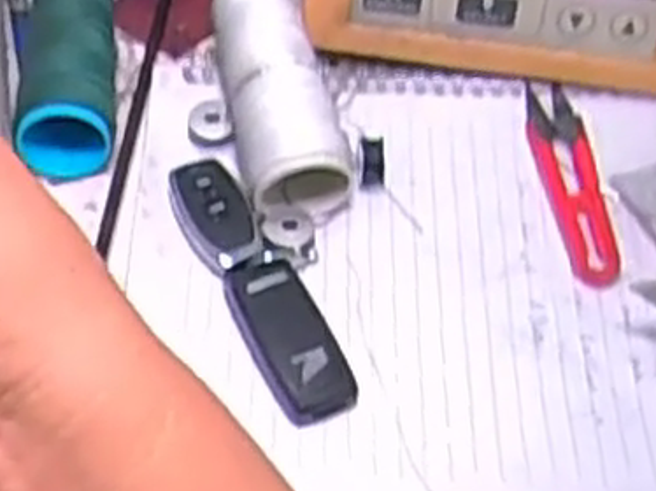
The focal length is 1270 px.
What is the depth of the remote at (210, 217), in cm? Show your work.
Endpoints: (188, 163), (239, 266)
Real size ≈ 4.6 cm
Size in pixels = √((239 − 188)² + (266 − 163)²) = 115 px
Distance from the camera = focal length × real size / size in pixels = 1270 × 4.6 / 115 = 50.8 cm
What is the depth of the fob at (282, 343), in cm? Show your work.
Endpoints: (245, 265), (327, 420)
Real size ≈ 6.5 cm
Size in pixels = √((327 − 245)² + (420 − 265)²) = 175 px
Distance from the camera = focal length × real size / size in pixels = 1270 × 6.5 / 175 = 47.2 cm
